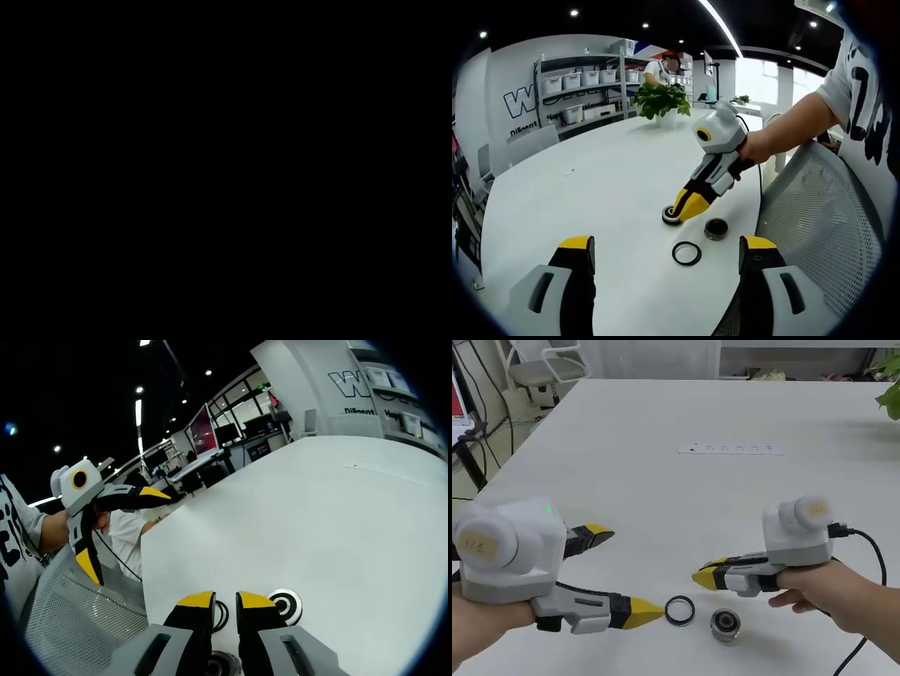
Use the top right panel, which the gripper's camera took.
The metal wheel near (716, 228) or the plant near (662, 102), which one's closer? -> The metal wheel is in front.
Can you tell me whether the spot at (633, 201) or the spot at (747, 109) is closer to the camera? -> Should be the spot at (633, 201).
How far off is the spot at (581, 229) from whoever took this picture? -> Roughly 9.8 inches from the viewpoint.
